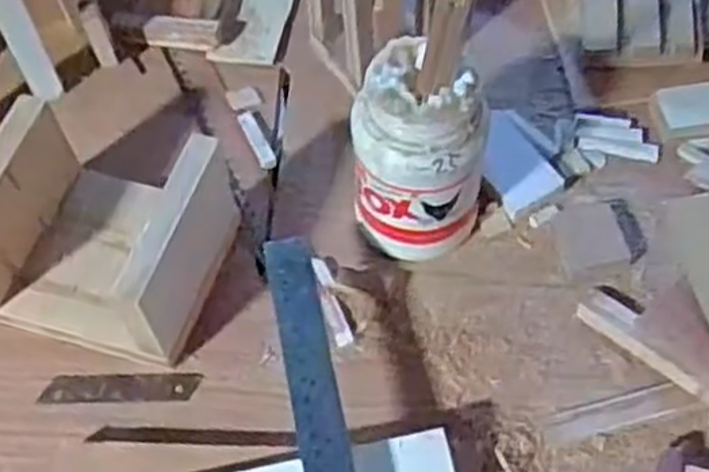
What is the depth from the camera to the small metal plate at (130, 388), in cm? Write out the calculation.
Edge pixels: (44, 389), (198, 386)
Real size across the view ≈ 9.2 cm
Apparent size = √((198 - 44)² + (389 - 386)²) = 154 px
Focal length ≈ 900 px
Distance from the camera = focal length × real size / apparent size = 900 × 9.2 / 154 = 53.8 cm
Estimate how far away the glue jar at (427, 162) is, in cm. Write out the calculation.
Edge pixels: (418, 36), (418, 262)
Real size across the view ≈ 13.5 cm
Apparent size = 262 - 36 = 226 px
Distance from the camera = focal length × real size / apparent size = 900 × 13.5 / 226 = 53.8 cm
